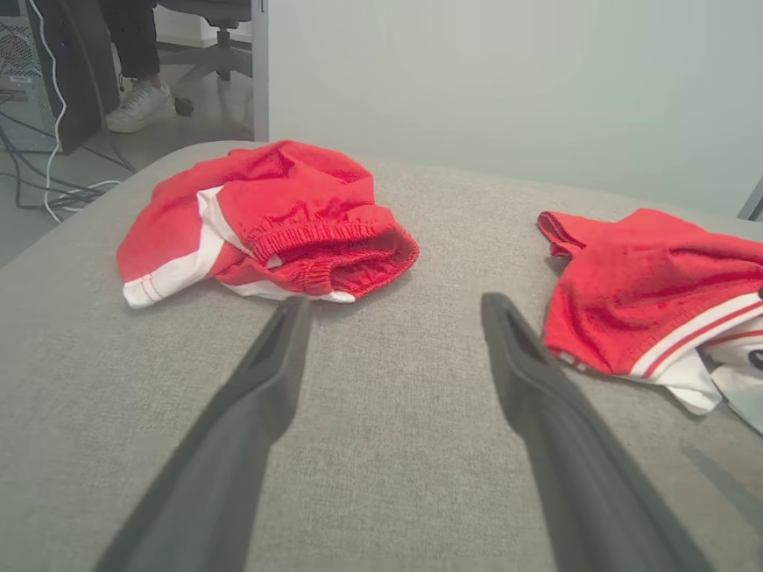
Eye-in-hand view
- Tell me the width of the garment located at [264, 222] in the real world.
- Roughly 17.7 cm
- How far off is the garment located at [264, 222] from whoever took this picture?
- Roughly 26.9 cm
